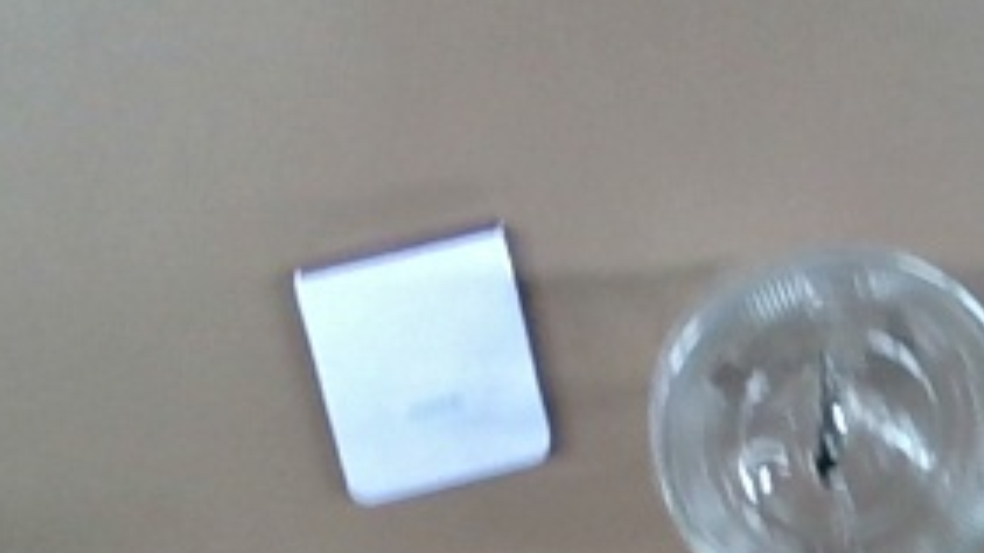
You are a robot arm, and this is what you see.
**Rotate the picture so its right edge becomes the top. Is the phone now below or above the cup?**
below

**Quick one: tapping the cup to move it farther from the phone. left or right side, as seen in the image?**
left

